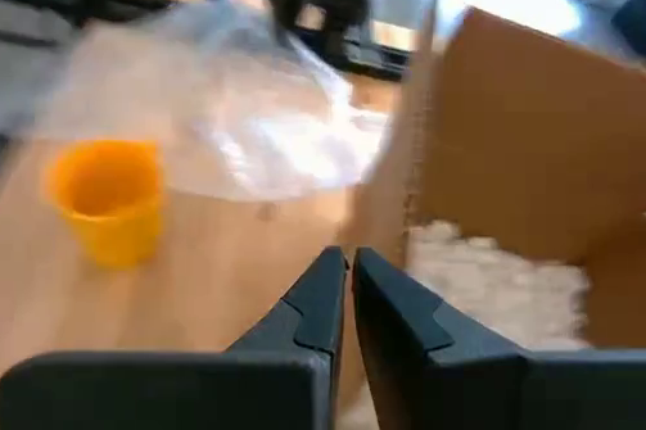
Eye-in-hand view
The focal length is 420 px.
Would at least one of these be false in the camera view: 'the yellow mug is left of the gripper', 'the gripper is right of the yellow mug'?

no

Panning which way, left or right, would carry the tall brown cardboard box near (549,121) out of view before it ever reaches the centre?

left

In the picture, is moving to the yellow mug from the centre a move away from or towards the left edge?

towards

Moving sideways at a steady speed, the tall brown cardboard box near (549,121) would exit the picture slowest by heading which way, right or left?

left

